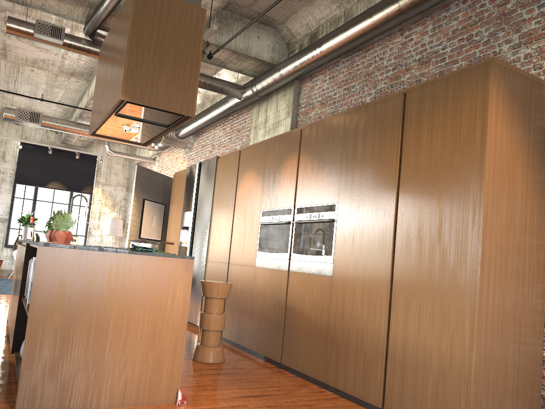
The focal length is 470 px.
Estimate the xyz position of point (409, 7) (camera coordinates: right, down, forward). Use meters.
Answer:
(1.51, -2.36, 5.23)

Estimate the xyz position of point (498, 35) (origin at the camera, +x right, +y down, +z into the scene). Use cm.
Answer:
(226, -184, 472)

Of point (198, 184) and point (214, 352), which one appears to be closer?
point (214, 352)

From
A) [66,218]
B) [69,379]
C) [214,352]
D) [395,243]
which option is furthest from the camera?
[214,352]

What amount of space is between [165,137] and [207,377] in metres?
8.22

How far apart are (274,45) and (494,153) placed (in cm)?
540

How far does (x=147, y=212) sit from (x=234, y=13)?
4.94 metres

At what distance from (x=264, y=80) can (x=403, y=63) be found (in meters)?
2.80

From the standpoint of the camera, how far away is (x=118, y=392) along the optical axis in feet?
12.5

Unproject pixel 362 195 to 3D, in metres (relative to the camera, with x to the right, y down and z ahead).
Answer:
(0.92, -0.25, 4.79)

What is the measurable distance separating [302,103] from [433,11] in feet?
9.03

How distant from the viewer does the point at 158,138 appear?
5.20 meters

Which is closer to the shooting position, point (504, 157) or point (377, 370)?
point (504, 157)

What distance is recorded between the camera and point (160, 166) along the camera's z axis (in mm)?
14705

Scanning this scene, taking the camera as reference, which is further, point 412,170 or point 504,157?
point 412,170

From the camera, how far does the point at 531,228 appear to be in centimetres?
387

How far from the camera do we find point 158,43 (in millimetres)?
4117

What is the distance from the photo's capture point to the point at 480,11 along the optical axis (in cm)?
492

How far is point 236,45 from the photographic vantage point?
7763 millimetres

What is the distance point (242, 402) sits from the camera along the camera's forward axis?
167 inches

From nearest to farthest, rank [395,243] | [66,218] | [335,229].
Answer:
[66,218] → [395,243] → [335,229]

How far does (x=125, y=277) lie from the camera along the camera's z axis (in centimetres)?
385

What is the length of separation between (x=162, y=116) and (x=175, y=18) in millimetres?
867
